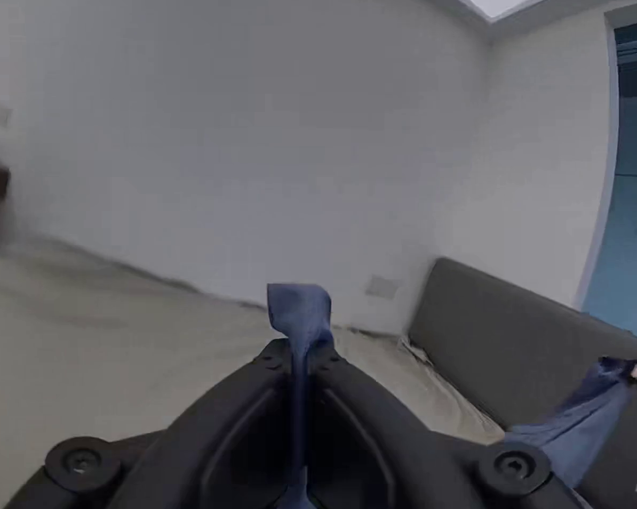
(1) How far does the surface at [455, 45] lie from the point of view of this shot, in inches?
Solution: That's 53 inches.
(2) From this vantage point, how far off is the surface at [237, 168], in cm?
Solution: It's about 124 centimetres away.
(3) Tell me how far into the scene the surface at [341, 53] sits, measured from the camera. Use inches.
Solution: About 48 inches from the camera.
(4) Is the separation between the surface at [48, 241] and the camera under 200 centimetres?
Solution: yes
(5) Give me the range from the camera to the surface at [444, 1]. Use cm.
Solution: That's 121 centimetres.
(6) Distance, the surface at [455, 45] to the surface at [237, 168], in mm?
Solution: My estimate is 1416 millimetres.
